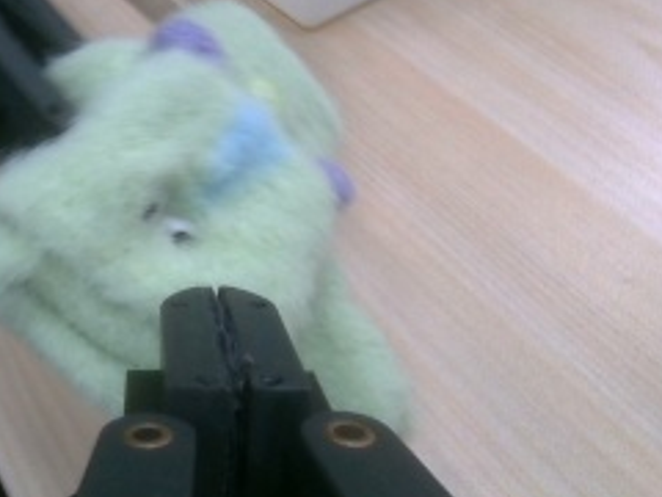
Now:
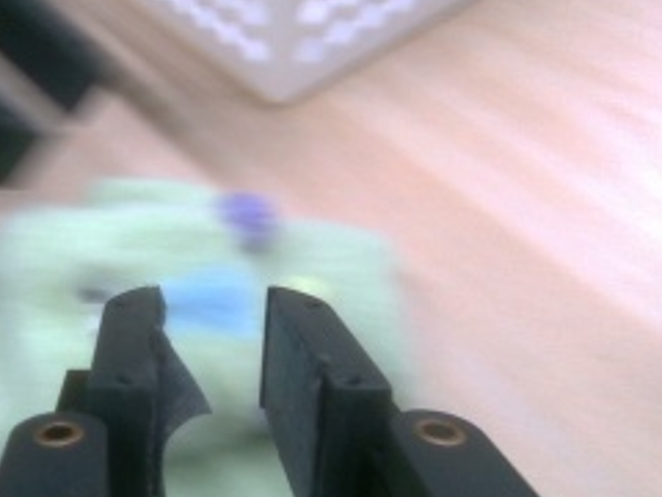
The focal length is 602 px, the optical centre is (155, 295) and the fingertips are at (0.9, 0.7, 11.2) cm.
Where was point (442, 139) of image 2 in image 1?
[470, 66]
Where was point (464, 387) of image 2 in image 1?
[484, 301]
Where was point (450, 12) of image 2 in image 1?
out of view
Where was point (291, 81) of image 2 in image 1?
[320, 3]
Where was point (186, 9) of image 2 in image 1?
out of view
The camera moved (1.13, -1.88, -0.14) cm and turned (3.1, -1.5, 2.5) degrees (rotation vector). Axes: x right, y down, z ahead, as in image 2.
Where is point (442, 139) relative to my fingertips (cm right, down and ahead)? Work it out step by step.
In image 1: (470, 66)
Lens distortion: small
With the camera's turn undone = (470, 66) rotated by (-3.1, 1.5, -2.5) degrees = (474, 86)
Disparity in y = 86 − 139 = -53 px
Pixels from centre = 86 − 295 = -209 px
Depth = (focal length × move down − pixels from centre × move ahead) ÷ disparity = (602 × (-1.88) − (-209) × (-0.14)) ÷ (-53) = (-1131.76 − 29.26) ÷ (-53) = -1161.02 ÷ (-53) = 21.9 cm
Right of the camera = (x − centre x) × depth ÷ focal length = (442 − 155) × 21.9 ÷ 602 = 10.4 cm
Down from the camera = (y − centre y) × depth ÷ focal length = (139 − 295) × 21.9 ÷ 602 = -5.7 cm
Offset = (right, down, depth) − fingertips = (10.4, -5.7, 21.9) − (0.9, 0.7, 11.2) = (9.5, -6.4, 10.7) cm
Between the fingers? no
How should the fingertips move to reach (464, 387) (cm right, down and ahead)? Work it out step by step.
In image 1: (484, 301)
Lens distortion: small
With the camera's turn undone = (484, 301) rotated by (-3.1, 1.5, -2.5) degrees = (506, 319)
Disparity in y = 319 − 387 = -68 px
Pixels from centre = 319 − 295 = 24 px
Depth = (focal length × move down − pixels from centre × move ahead) ÷ disparity = (602 × (-1.88) − 24 × (-0.14)) ÷ (-68) = (-1131.76 − (-3.36)) ÷ (-68) = -1128.4 ÷ (-68) = 16.6 cm
Right of the camera = (x − centre x) × depth ÷ focal length = (464 − 155) × 16.6 ÷ 602 = 8.5 cm
Down from the camera = (y − centre y) × depth ÷ focal length = (387 − 295) × 16.6 ÷ 602 = 2.5 cm
Offset = (right, down, depth) − fingertips = (8.5, 2.5, 16.6) − (0.9, 0.7, 11.2) = (7.6, 1.8, 5.4) cm
Between the fingers? no
